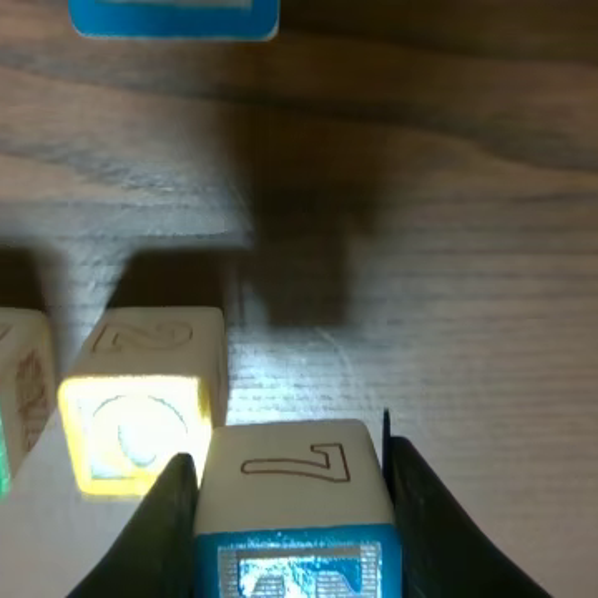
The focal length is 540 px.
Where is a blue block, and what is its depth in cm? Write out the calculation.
Position in the image: (319, 562)
Edges: (196, 560), (399, 560)
Apparent size = 399 − 196 = 203 px
Physical size ≈ 2.8 cm
Distance from the camera = focal length × physical size ÷ apparent size = 540 × 2.8 ÷ 203 = 7.4 cm
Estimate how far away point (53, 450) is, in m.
0.149
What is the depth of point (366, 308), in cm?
13.1
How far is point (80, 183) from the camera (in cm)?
11.8
